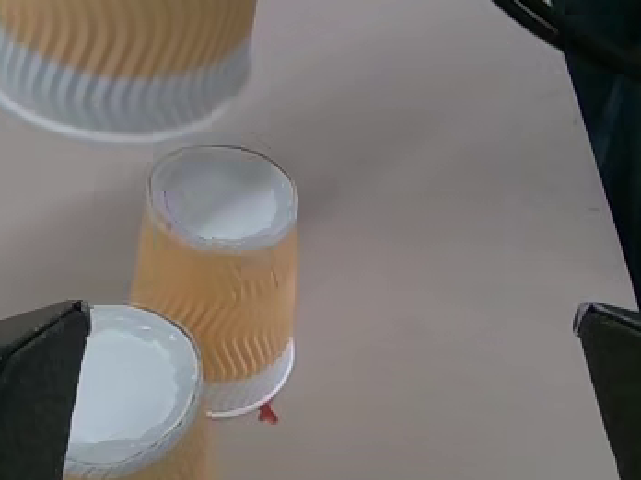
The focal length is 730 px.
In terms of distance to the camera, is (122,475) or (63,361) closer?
(63,361)

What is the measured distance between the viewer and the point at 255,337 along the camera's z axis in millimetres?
262

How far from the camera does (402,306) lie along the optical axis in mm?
340

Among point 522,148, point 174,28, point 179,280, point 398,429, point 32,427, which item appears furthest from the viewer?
point 522,148

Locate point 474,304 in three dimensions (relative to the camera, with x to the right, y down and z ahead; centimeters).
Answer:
(7.2, 3.1, 34.9)

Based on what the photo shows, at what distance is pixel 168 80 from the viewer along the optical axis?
7.09 inches

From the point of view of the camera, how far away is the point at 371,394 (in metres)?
0.300

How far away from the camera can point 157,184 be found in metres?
0.247

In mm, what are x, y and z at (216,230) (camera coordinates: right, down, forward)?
(-34, -3, 238)

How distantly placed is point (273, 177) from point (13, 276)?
0.136 m

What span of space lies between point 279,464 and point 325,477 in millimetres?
18

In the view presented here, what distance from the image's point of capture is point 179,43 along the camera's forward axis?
0.575 ft

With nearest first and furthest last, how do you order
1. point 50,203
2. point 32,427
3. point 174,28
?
point 32,427 < point 174,28 < point 50,203

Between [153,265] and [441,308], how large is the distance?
0.150 metres

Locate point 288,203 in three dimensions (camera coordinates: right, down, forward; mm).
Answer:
(-12, -12, 254)

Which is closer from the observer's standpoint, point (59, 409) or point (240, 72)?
point (59, 409)

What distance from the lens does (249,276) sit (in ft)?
0.803

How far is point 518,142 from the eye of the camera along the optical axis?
0.459 meters

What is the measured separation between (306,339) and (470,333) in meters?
0.076

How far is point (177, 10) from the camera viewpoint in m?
0.168

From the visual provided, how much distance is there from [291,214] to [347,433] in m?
0.093

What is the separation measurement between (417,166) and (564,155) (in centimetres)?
9.9

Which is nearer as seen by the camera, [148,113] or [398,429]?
[148,113]
